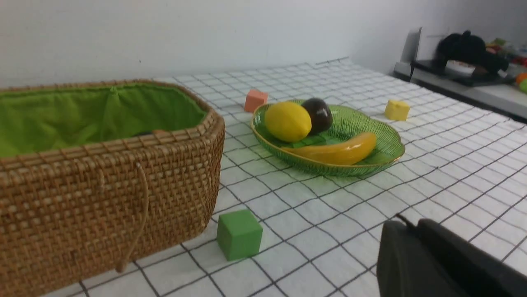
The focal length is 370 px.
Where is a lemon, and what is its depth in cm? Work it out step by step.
Position in the image: (288, 120)
Opposite edges: (265, 124), (310, 119)
Size in the image = √((310 - 265)² + (124 - 119)²) = 45 px
True size ≈ 7.6 cm
Depth = focal length · true size / size in the image = 370 · 7.6 / 45 = 62.5 cm
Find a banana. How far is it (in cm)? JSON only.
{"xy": [346, 153], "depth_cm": 56.7}
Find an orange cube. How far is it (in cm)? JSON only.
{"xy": [257, 97], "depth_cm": 73.6}
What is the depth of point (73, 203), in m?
0.293
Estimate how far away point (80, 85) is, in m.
0.412
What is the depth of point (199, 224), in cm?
40.5
